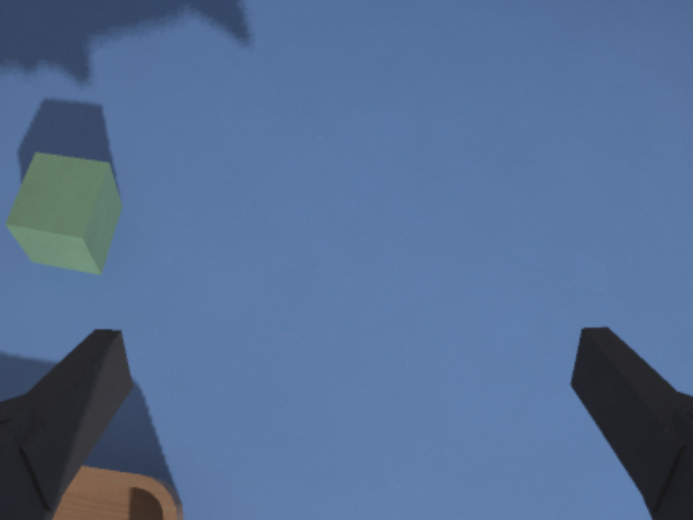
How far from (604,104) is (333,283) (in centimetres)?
27.1

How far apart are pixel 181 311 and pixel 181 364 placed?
24 mm

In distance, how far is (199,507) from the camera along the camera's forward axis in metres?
0.186

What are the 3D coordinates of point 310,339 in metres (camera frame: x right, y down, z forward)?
(-0.016, 0.036, 0.227)

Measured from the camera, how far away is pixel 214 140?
261 millimetres

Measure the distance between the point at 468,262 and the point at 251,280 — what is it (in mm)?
111

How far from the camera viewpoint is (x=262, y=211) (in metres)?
0.250

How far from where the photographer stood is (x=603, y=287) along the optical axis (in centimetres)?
27.7

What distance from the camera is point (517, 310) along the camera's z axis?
257 mm

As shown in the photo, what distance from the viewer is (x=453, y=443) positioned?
0.220 m

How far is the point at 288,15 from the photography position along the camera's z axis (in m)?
0.317

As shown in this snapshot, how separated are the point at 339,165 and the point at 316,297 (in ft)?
0.251

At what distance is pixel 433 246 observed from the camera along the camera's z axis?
0.262 metres

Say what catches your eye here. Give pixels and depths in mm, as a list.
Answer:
- cube (66,213): 188 mm

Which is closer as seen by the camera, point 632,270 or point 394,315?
point 394,315

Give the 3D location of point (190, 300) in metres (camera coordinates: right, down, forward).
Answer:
(-0.070, 0.018, 0.223)
